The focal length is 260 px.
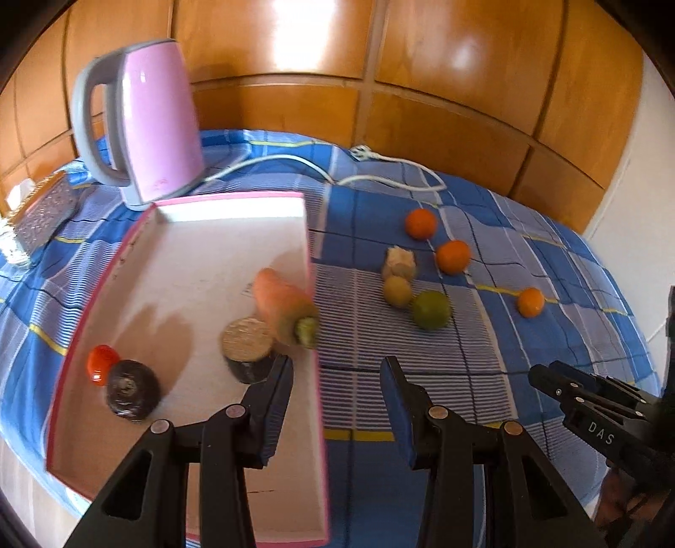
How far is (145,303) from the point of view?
0.18 metres

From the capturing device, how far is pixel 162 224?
0.25 m

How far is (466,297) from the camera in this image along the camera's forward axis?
0.24m

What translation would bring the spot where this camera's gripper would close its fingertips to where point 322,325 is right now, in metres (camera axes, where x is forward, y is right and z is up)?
(0.066, -0.009, 0.011)

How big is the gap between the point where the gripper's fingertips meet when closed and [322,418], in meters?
0.05

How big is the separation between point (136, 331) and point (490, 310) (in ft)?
1.09

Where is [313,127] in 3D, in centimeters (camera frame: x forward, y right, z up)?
(41.4, -4.1, 31.3)

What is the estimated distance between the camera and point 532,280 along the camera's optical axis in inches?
11.24

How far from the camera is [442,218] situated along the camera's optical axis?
0.34 meters

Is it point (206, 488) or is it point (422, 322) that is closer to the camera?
point (206, 488)

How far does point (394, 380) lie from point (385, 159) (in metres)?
0.44

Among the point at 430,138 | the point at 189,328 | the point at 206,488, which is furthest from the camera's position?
the point at 430,138

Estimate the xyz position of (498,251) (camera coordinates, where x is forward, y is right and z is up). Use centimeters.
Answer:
(31.1, 23.1, 5.9)

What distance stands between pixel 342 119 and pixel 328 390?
457 millimetres

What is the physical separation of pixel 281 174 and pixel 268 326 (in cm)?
25.4

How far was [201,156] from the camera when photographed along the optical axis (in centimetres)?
31.4

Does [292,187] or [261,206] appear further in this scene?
[292,187]

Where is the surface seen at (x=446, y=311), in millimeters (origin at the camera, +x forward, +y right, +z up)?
(196, 91, -15)

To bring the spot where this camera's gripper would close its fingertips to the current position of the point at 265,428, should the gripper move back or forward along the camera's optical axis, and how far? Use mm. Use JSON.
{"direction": "back", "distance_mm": 60}

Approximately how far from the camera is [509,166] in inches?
17.04

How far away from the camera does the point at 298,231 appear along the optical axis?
0.26 meters

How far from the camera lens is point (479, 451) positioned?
0.06 m

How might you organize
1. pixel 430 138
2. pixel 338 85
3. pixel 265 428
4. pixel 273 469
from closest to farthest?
pixel 265 428 < pixel 273 469 < pixel 338 85 < pixel 430 138

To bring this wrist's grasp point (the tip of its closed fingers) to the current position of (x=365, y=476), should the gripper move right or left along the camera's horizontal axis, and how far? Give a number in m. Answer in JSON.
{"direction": "right", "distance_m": 0.018}

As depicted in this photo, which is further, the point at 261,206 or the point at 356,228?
the point at 356,228

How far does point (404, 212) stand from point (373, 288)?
0.15 meters

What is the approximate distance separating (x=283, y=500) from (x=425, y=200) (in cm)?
39.3
